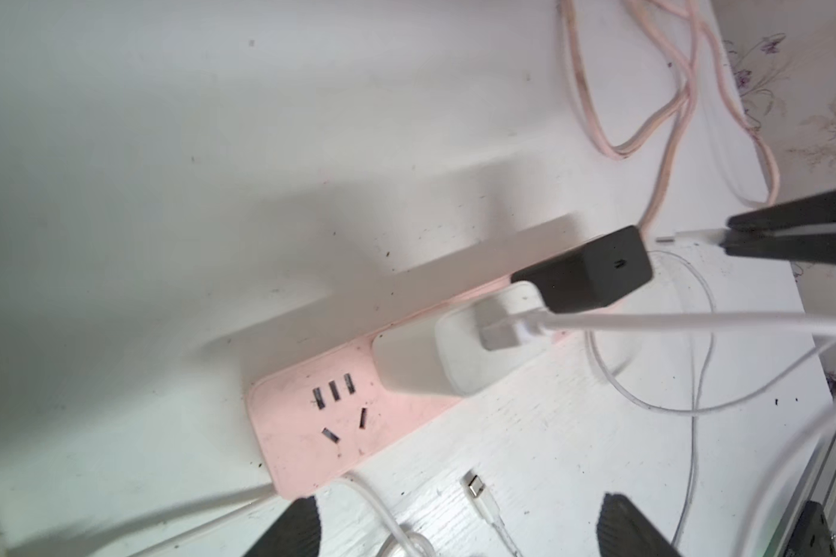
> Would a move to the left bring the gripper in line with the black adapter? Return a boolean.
False
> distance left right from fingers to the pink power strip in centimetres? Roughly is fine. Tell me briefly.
Should be 5 cm left.
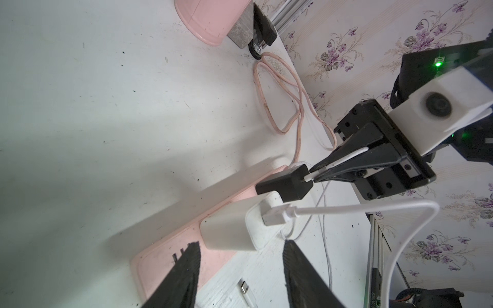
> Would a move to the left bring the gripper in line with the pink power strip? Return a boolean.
True
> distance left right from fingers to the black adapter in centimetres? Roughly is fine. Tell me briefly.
Should be 5 cm right.
